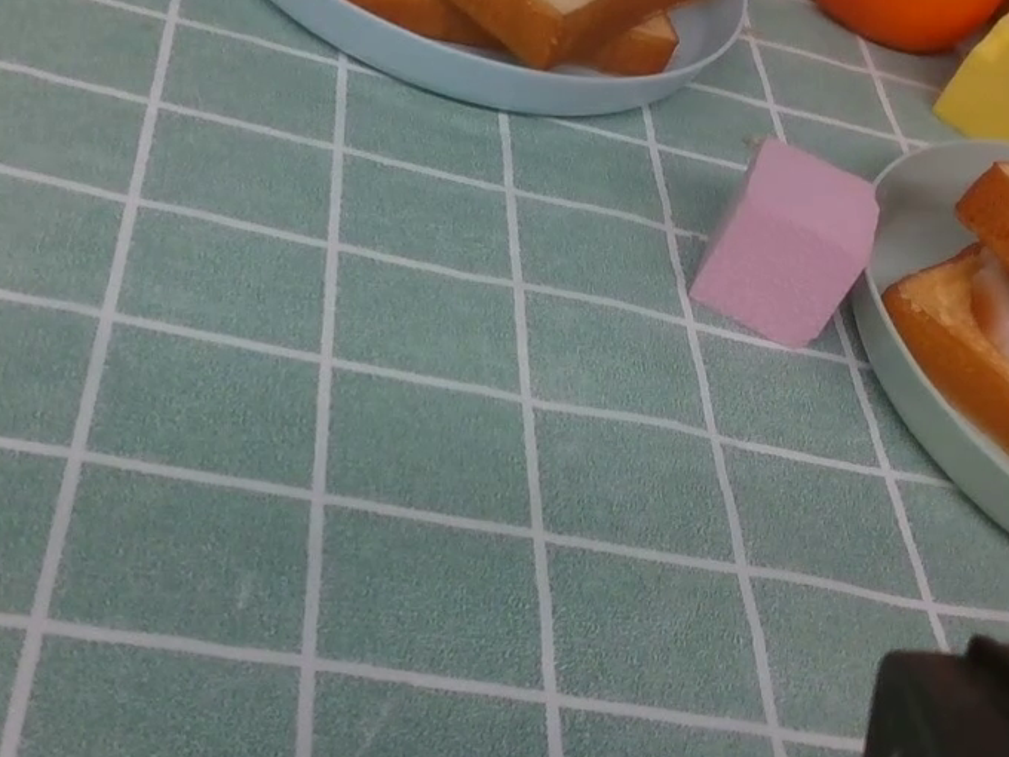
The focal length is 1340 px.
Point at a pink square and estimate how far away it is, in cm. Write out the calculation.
Pixel: (793, 244)
Opposite edges: (748, 329), (834, 166)
Span in the image = √((834 - 748)² + (329 - 166)²) = 184 px
Physical span ≈ 4.8 cm
Distance from the camera = focal length · physical span / span in the image = 1340 · 4.8 / 184 = 35.0 cm
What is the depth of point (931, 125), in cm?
48.1
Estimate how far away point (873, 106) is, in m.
0.480
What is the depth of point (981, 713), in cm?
10.2
